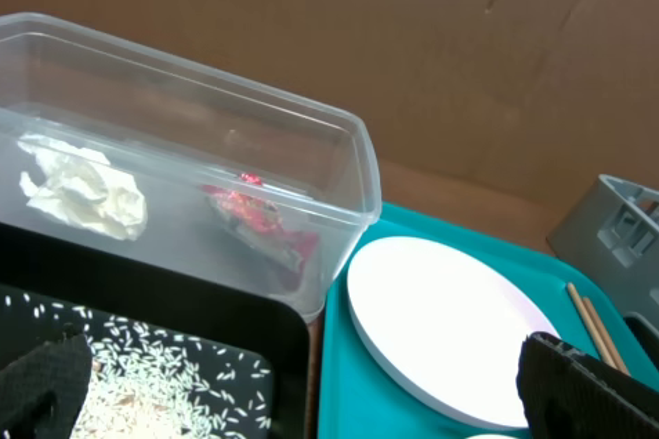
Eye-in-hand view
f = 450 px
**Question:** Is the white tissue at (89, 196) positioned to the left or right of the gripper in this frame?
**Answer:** Left, judging by the image.

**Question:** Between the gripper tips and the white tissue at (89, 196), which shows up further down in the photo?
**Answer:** The gripper tips are further down in the photo.

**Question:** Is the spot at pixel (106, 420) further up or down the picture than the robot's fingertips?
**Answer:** In the picture, the spot at pixel (106, 420) appears further down.

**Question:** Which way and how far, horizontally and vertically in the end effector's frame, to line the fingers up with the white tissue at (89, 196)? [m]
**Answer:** The gripper should go 0.133 metres left and 0.051 metres down.

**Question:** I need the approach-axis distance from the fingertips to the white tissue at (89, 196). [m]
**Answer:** Still 0.174 metres.

